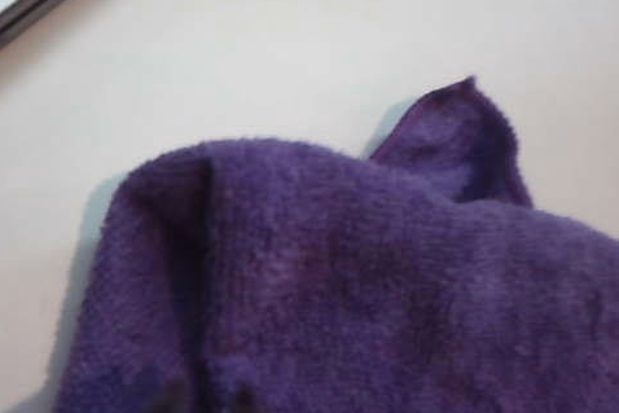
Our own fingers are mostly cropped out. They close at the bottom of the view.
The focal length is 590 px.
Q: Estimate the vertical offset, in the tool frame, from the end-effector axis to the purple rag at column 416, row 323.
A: 2.6 cm down
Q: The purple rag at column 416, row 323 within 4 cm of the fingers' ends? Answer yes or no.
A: No
